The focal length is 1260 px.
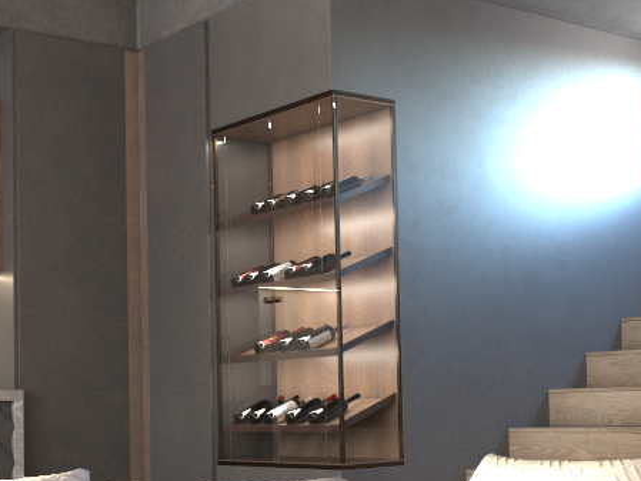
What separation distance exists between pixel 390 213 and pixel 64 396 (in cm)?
200

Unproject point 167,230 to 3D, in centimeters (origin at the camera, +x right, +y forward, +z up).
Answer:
(-77, 655, 5)

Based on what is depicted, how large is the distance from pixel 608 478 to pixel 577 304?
15.0 ft

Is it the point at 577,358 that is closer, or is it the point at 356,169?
the point at 356,169

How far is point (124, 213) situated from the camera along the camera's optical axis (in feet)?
22.2

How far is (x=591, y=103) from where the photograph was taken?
21.2ft

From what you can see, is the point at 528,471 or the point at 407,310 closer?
the point at 528,471

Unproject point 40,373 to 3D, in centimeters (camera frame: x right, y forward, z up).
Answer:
(-138, 638, -66)

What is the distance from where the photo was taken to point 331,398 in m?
5.39

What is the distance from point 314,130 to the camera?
5.60 meters

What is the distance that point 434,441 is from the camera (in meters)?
5.61

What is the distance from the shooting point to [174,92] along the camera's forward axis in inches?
258

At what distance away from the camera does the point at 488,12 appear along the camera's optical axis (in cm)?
611

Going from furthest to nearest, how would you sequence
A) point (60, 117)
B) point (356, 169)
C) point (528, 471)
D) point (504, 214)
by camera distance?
point (60, 117) > point (504, 214) > point (356, 169) > point (528, 471)

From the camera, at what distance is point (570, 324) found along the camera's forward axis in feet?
20.4

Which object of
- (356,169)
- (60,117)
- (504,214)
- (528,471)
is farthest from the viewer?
(60,117)

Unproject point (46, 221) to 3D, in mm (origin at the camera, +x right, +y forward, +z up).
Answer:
(-1361, 6495, 87)

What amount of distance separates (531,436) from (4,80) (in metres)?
3.17

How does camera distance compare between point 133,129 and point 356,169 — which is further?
point 133,129

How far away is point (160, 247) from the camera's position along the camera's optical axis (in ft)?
21.7

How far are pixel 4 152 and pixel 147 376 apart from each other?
1332 millimetres

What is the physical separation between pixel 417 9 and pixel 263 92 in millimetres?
805

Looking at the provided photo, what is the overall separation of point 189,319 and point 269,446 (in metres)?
0.90
